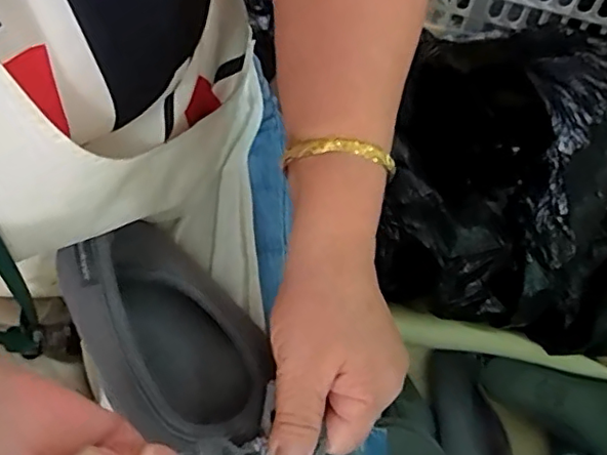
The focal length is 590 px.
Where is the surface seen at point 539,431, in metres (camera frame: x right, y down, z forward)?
(0.305, 0.266, 0.754)

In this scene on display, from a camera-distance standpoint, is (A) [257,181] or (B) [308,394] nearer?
(B) [308,394]

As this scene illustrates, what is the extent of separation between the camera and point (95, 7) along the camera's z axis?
203 mm

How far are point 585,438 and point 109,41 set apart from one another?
72.9 centimetres

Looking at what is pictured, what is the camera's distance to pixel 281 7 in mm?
329

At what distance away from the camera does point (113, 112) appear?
0.804 ft

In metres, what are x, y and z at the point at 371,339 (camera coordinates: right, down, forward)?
(0.033, 0.055, 0.283)

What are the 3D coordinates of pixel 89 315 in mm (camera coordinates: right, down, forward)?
(-121, 50, 327)

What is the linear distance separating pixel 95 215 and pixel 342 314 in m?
0.129

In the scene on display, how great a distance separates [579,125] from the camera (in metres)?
0.605

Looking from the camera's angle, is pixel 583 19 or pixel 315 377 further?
pixel 583 19

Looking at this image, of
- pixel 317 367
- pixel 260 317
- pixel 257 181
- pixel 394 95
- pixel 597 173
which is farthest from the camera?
pixel 597 173

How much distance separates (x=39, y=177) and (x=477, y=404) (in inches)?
25.69

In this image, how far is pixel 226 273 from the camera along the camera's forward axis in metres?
0.381

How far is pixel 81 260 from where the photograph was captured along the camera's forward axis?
1.074 ft

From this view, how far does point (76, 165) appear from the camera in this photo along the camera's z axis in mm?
238

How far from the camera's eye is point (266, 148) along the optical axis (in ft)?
1.493

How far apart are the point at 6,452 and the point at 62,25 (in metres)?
0.166

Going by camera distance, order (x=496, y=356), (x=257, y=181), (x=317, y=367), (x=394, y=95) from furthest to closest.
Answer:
1. (x=496, y=356)
2. (x=257, y=181)
3. (x=394, y=95)
4. (x=317, y=367)

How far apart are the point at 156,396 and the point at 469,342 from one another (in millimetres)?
527

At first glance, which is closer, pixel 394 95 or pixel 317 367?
pixel 317 367

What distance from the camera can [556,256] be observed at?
0.619m
